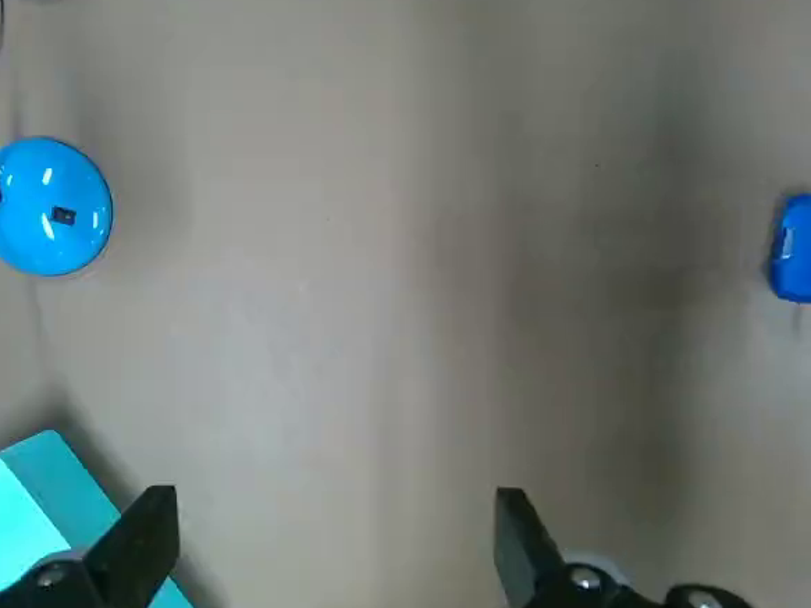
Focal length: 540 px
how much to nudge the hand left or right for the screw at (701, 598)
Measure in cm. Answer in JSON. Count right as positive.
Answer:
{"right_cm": 6.5}
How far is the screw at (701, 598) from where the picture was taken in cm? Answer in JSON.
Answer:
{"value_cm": 9.0}
